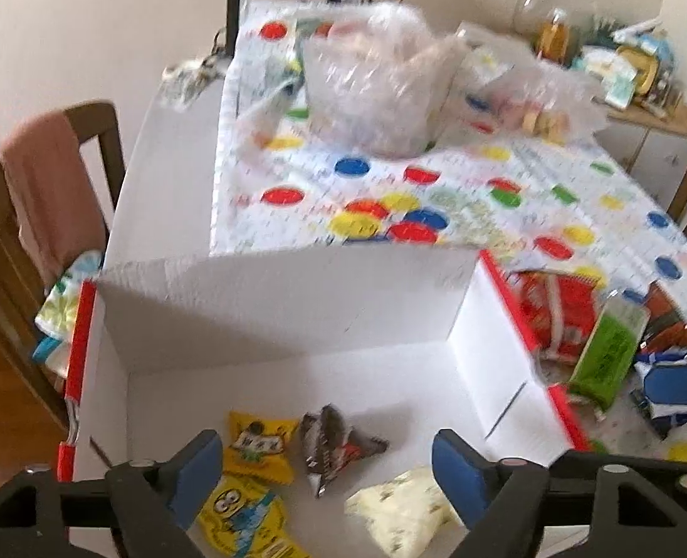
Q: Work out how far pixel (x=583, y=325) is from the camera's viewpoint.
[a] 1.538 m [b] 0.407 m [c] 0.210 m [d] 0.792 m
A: [b]
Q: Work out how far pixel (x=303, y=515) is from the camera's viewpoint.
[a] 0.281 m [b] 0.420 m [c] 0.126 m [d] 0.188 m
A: [a]
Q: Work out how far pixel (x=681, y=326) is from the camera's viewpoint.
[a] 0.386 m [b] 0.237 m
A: [a]
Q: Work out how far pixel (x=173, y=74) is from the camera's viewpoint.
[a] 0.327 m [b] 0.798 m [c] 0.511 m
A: [b]
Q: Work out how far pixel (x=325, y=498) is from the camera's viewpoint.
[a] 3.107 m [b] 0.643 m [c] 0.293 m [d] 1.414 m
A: [c]
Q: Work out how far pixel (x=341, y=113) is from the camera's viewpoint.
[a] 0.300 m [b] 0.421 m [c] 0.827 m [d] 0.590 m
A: [d]
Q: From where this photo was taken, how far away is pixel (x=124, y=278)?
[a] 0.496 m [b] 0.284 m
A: [b]
